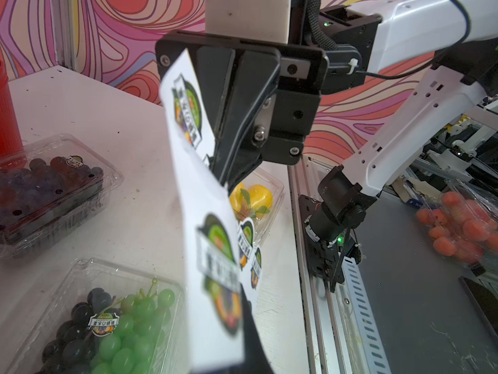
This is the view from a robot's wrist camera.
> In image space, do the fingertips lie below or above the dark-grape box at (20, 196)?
Below.
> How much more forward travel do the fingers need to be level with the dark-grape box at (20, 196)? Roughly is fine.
Approximately 0.17 metres.
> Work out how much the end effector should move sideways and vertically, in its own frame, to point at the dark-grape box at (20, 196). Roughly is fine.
0.25 metres left, 0.07 metres down.
